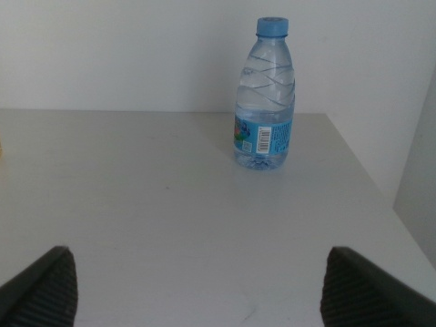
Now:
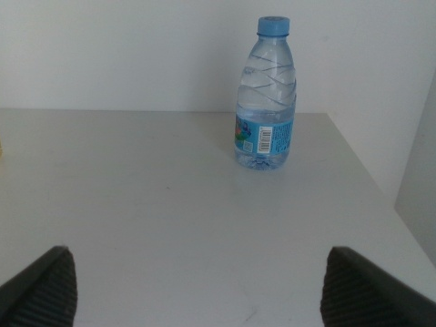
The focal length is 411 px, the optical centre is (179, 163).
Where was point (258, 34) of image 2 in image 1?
[258, 34]
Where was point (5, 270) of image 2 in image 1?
[4, 269]
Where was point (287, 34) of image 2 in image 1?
[285, 34]
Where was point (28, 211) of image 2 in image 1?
[28, 211]
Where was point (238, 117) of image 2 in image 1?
[237, 118]
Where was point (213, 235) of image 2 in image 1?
[212, 235]
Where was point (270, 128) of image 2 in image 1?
[269, 129]
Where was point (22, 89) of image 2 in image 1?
[22, 90]
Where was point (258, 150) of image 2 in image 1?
[258, 150]
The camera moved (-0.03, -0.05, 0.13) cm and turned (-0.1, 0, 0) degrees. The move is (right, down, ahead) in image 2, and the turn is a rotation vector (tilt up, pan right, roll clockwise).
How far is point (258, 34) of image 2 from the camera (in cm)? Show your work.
Same point in image 1: (258, 34)
Lens distortion: small
Corrected for the turn = (258, 34) rotated by (0.1, 0, 0) degrees = (258, 33)
Parallax in y = 33 - 34 = -1 px, too small to triangulate
Estimated depth: about 42.8 cm
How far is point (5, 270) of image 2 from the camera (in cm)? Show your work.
Same point in image 1: (4, 269)
Lens distortion: small
Corrected for the turn = (4, 269) rotated by (0.1, 0, 0) degrees = (4, 268)
Parallax in y = 268 - 270 = -2 px, too small to triangulate
Estimated depth: about 34.1 cm
